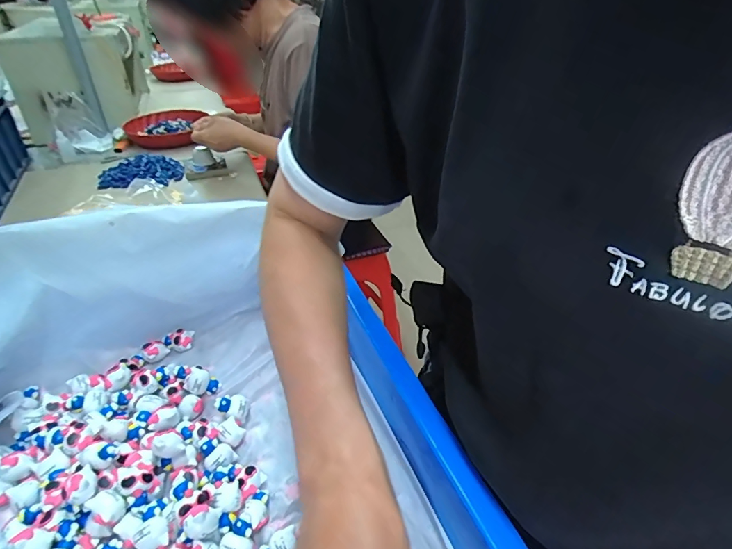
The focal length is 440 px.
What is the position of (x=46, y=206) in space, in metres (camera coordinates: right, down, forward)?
(-0.667, -0.143, 0.916)

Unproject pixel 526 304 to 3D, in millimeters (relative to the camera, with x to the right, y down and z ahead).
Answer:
(74, 14, 202)

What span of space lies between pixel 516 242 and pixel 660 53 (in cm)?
8.2

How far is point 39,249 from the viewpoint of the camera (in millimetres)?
399

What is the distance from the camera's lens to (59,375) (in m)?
0.486

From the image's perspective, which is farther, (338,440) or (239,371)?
(239,371)

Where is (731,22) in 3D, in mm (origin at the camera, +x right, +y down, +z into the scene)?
(99, -68, 119)

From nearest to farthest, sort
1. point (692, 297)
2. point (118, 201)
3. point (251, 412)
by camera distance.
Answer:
point (692, 297) < point (251, 412) < point (118, 201)

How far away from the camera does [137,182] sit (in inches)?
34.70

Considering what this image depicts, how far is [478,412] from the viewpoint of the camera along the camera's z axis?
269mm

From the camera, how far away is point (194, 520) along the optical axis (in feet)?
1.026

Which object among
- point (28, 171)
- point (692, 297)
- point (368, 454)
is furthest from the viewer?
point (28, 171)

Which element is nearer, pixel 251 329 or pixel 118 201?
pixel 251 329

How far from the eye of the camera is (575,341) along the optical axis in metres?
0.188

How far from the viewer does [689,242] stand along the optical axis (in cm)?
14.3

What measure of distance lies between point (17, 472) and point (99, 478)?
0.080 meters

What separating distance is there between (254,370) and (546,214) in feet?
1.247

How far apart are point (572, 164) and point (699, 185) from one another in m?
0.039

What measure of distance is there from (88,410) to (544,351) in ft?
1.332

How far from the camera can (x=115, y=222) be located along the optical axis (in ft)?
1.373

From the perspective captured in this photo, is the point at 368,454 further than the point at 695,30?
Yes

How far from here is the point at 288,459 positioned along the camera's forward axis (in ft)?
1.295

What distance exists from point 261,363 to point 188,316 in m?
0.109
